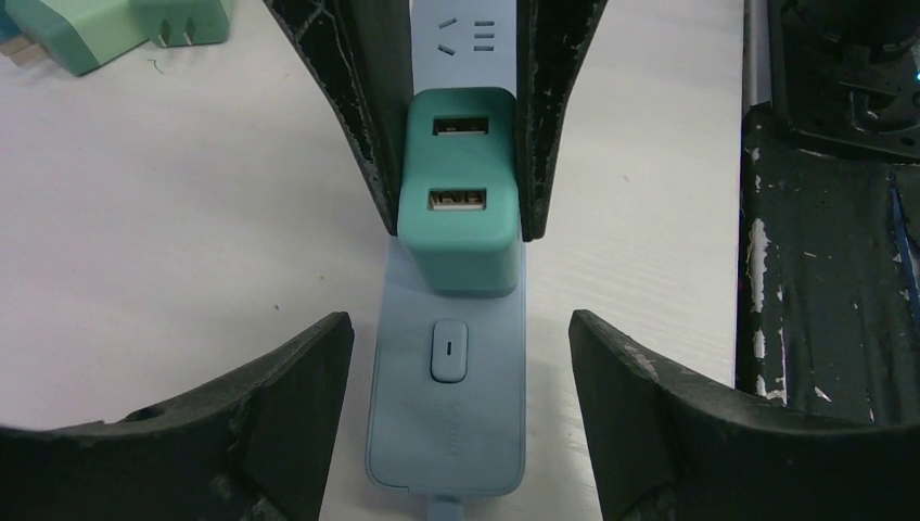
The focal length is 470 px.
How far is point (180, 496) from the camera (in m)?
0.060
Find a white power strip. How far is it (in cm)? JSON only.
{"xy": [464, 32], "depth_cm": 18.4}
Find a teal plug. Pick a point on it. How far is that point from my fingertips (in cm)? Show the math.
Where the fingertips would meet: pixel (461, 321), depth ≈ 14.9 cm
Teal plug: pixel (458, 228), depth ≈ 9.5 cm
Ahead = object depth - fingertip depth = 9.5 - 14.9 = -5.4 cm
Right of the fingertips ≈ 0.0 cm
Down from the fingertips ≈ -2.5 cm
Distance = √(ahead² + right² + down²) = √((-5.4)² + 0.0² + (-2.5)²) = 6.0 cm
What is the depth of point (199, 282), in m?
0.186
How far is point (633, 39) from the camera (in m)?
0.274
